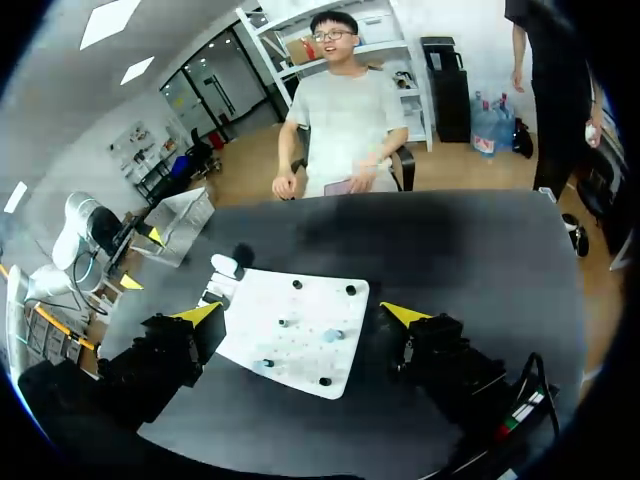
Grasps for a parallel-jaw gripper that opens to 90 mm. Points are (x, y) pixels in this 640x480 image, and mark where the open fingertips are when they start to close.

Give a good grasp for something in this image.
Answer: [[223, 284], [239, 257]]

